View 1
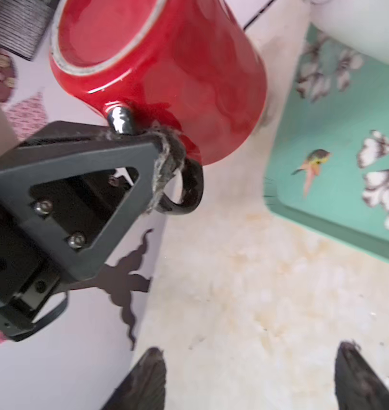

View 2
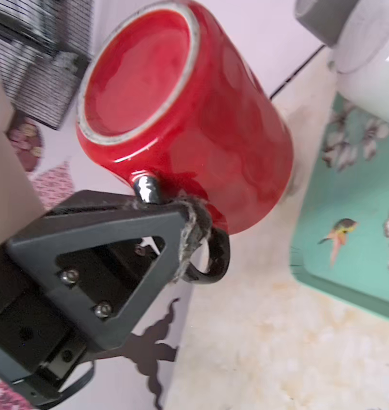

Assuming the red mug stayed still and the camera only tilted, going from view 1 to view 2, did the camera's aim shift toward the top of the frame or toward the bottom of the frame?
toward the top of the frame
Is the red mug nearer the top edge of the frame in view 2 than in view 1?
no
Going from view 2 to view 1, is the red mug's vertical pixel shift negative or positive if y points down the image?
negative
